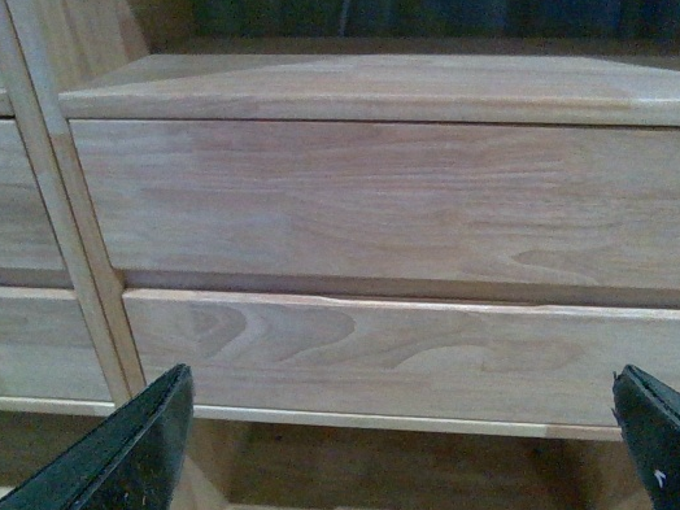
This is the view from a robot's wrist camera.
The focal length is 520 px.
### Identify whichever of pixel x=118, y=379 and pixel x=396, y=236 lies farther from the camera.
Pixel x=118, y=379, by depth.

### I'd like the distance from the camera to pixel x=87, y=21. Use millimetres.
415 mm or so.

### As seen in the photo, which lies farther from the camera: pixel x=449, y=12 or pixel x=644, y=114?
Looks like pixel x=449, y=12.

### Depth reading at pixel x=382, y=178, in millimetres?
Its depth is about 384 mm.

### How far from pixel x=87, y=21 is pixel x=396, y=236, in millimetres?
About 296 mm.

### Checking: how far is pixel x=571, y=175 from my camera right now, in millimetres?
Pixel x=571, y=175 sits about 366 mm away.

